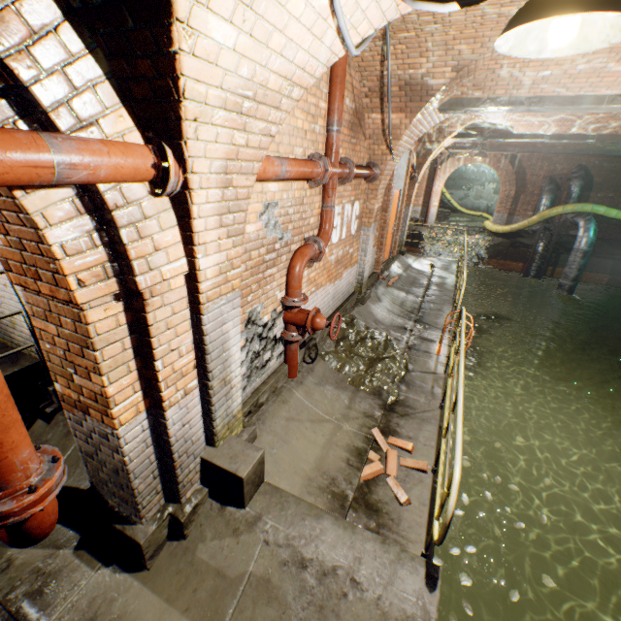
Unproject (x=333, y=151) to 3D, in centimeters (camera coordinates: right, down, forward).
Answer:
(30, -209, 410)

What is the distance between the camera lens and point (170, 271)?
6.91 feet

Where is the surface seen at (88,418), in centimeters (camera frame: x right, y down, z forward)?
(-169, 82, 236)

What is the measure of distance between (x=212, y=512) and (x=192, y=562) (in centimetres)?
38

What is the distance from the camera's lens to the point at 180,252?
2.14m

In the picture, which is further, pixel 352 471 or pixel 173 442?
pixel 352 471

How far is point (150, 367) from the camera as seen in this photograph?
2268mm

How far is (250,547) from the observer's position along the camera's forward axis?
9.00 feet

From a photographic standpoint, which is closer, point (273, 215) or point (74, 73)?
point (74, 73)

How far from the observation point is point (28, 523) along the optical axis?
1.58 metres

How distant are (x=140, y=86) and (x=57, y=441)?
13.2ft

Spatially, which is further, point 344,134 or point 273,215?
point 344,134

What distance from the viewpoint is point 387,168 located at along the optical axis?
6027 mm

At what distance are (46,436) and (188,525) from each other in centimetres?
232

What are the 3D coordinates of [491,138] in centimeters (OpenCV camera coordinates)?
(529, -503, 907)

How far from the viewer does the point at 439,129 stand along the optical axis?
353 inches

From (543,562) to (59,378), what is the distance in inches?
426

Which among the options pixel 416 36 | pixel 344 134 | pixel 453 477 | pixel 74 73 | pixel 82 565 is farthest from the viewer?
pixel 344 134

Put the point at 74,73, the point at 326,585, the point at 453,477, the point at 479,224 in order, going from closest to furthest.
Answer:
the point at 74,73 < the point at 453,477 < the point at 326,585 < the point at 479,224

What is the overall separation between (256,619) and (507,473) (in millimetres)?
10315

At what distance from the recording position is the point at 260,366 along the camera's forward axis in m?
3.88

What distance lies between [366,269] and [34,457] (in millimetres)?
6384

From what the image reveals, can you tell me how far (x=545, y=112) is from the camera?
508 cm
